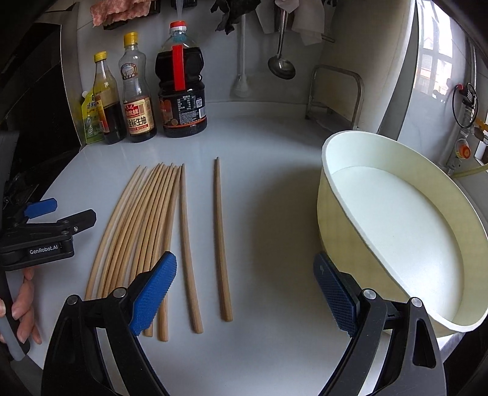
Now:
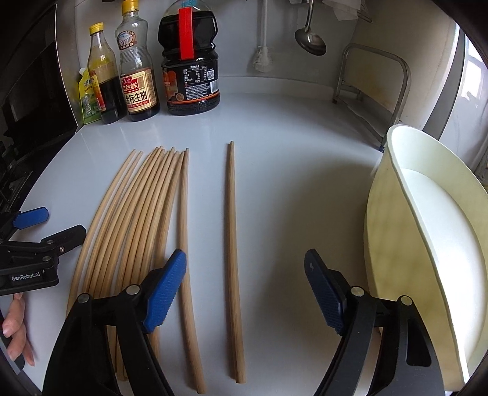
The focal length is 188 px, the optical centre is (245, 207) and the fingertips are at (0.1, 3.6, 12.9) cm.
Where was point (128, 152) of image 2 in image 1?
[135, 167]
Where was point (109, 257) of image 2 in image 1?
[124, 251]
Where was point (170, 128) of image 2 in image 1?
[167, 148]
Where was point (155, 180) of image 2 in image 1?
[160, 189]
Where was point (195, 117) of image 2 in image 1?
[187, 138]
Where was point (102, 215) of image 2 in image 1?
[117, 217]
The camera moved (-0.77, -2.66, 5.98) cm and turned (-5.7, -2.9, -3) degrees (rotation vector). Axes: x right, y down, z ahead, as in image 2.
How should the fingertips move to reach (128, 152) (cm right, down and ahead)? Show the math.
Same point in image 1: (135, 167)
Lens distortion: too large to triangulate
Depth by eye ≈ 22.4 cm
Right of the camera ≈ -16.8 cm
Down from the camera ≈ -7.9 cm
Offset = (right, down, depth) − fingertips = (-16.8, -7.9, 22.4) − (0.1, 3.6, 12.9) = (-16.9, -11.5, 9.5) cm
Is that point where the fingertips would close? no
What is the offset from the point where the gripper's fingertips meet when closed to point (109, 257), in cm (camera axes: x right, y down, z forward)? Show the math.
Same point in image 1: (124, 251)
Lens distortion: too large to triangulate
Depth by eye ≈ 12.3 cm
Right of the camera ≈ -11.4 cm
Down from the camera ≈ 4.2 cm
Offset = (right, down, depth) − fingertips = (-11.4, 4.2, 12.3) − (0.1, 3.6, 12.9) = (-11.5, 0.6, -0.6) cm
Is that point where the fingertips would close? no
